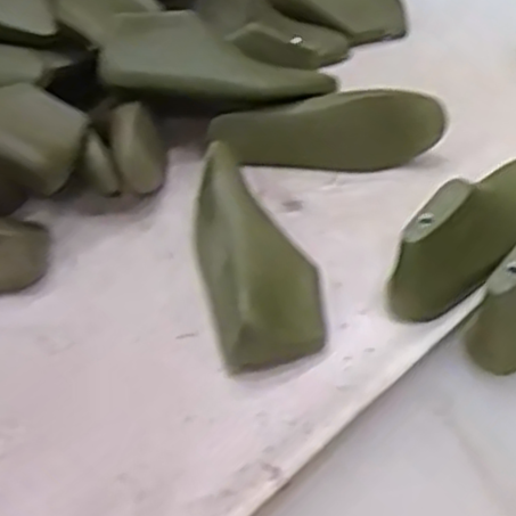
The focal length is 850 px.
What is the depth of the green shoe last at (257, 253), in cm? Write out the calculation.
Endpoints: (215, 141), (276, 366)
Physical size ≈ 22.3 cm
Apparent size = √((276 - 215)² + (366 - 141)²) = 233 px
Distance = focal length · physical size / apparent size = 850 · 22.3 / 233 = 81.4 cm
